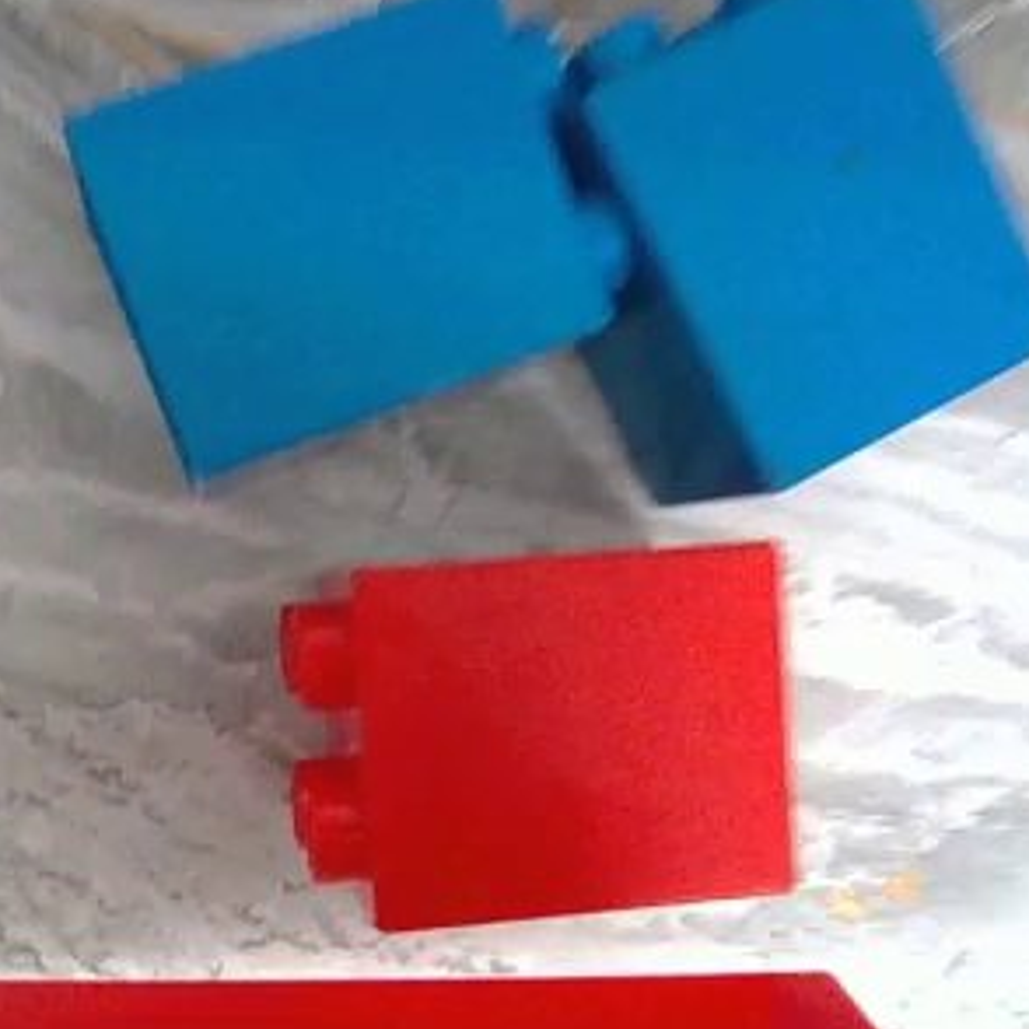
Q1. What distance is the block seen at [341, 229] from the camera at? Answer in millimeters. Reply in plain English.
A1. The distance from the camera to the block seen at [341, 229] is 114 millimeters.

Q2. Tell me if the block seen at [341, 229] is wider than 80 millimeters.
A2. no

